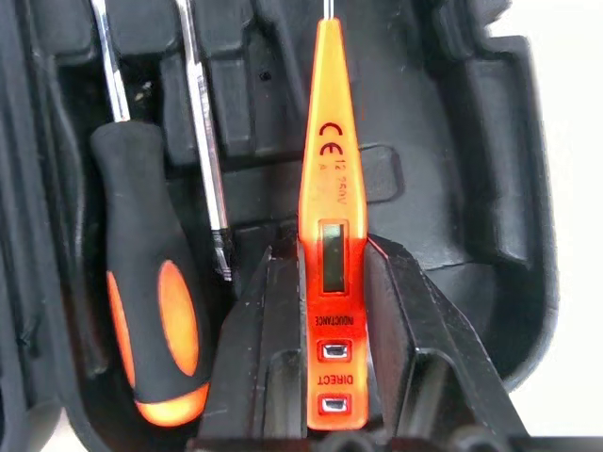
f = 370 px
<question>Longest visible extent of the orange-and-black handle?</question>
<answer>8.3 centimeters</answer>
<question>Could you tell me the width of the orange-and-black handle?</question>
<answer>2.3 centimeters</answer>
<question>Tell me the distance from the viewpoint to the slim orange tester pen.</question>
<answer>9.0 centimeters</answer>
